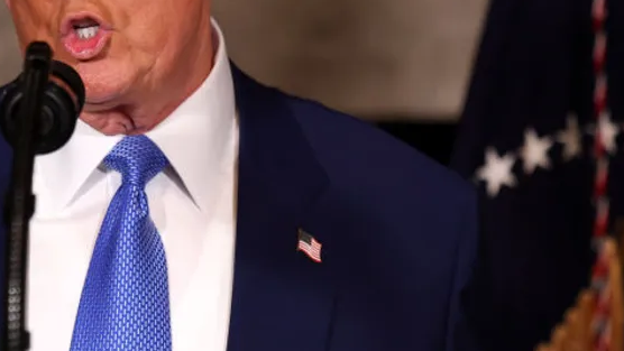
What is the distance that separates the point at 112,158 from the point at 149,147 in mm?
48

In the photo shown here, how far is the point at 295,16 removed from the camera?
8.14 meters

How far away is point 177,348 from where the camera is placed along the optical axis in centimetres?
364

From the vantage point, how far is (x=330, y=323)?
12.2 ft

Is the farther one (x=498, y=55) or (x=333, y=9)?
(x=333, y=9)

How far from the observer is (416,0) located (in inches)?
317

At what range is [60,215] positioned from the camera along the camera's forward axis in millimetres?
3736

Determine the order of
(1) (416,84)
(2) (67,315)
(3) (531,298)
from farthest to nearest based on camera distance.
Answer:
(1) (416,84) > (3) (531,298) > (2) (67,315)

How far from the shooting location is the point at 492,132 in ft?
20.6

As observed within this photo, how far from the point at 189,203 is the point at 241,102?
0.92 feet

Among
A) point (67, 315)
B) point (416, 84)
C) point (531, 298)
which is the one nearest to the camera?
point (67, 315)

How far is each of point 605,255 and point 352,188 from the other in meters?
2.18

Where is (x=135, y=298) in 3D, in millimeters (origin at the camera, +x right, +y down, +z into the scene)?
(-181, 126, 3564)

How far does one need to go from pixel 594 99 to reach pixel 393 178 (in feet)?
7.51

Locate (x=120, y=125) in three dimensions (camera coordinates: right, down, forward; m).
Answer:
(-0.22, -0.06, 3.91)

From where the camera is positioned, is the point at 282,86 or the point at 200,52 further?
the point at 282,86

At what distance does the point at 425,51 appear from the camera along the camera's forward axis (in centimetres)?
805

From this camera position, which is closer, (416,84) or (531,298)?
(531,298)

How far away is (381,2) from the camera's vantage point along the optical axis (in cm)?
808

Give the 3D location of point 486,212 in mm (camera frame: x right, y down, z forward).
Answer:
(311, 66, 6196)

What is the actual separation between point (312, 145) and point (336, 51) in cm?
404

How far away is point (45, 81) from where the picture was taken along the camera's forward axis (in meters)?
2.80

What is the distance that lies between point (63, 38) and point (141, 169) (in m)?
0.17
